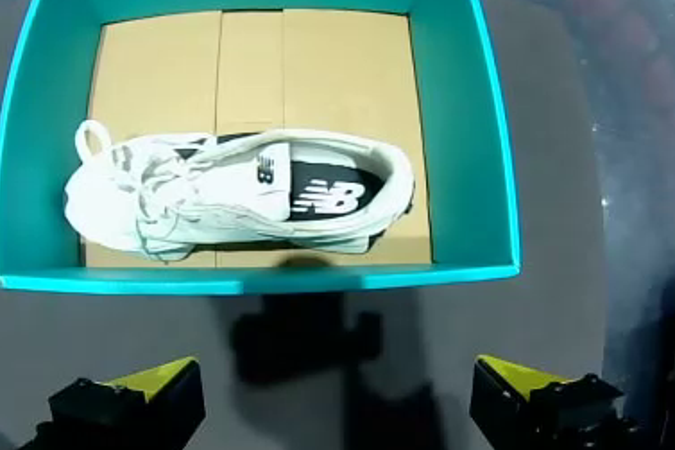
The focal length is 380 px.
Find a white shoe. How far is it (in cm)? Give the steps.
Pixel: (224, 196)
Edges: (237, 244), (242, 135)
Size in the image = sqrt((242 - 237)^2 + (244 - 135)^2) = 109 px
True size ≈ 7.3 cm
Depth = focal length * true size / size in the image = 380 * 7.3 / 109 = 25.4 cm
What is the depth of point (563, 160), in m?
0.42
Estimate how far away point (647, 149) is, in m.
1.42
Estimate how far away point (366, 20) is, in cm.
37.8
